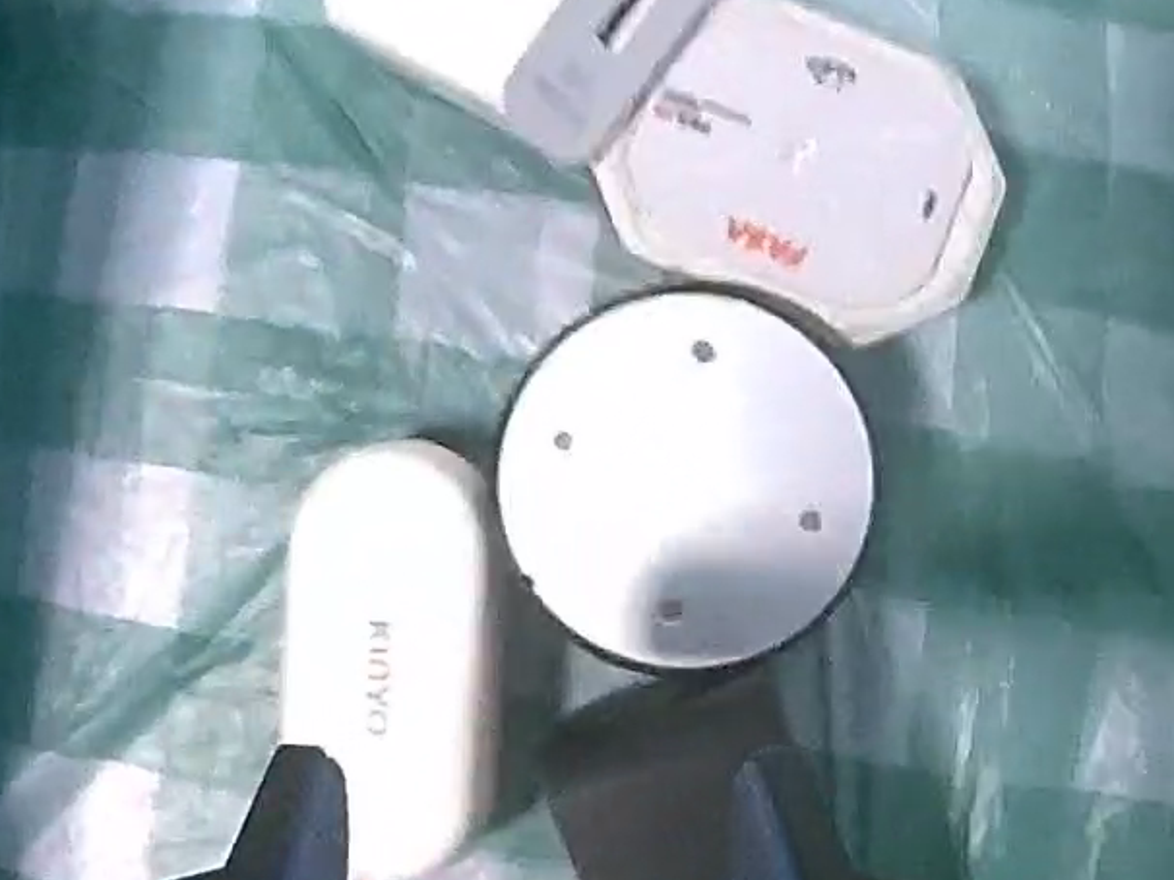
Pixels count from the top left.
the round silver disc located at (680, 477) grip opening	2 in.
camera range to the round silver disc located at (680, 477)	7 in.
